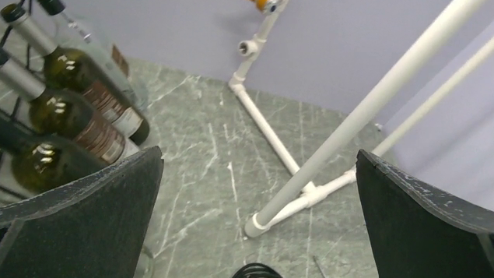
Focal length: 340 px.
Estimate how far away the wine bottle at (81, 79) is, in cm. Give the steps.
True size ~ 23.9 cm
Opposite edges: (23, 38), (148, 126)
Apparent size = sqrt((148 - 23)**2 + (126 - 38)**2) = 153 px
Depth = focal length * true size / apparent size = 340 * 23.9 / 153 = 53.1 cm
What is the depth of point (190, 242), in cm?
58.1
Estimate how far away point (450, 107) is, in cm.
102.6
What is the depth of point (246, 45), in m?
0.811
